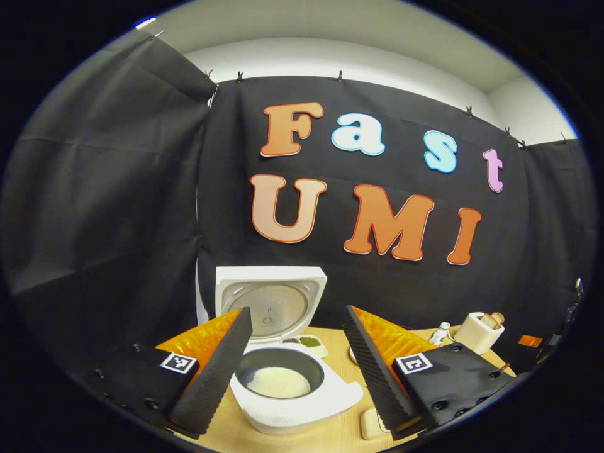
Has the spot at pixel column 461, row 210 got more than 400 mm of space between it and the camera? yes
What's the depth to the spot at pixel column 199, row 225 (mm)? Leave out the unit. 867
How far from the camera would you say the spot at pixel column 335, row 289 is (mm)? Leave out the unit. 798
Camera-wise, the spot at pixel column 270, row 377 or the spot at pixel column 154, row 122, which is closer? spot at pixel column 270, row 377
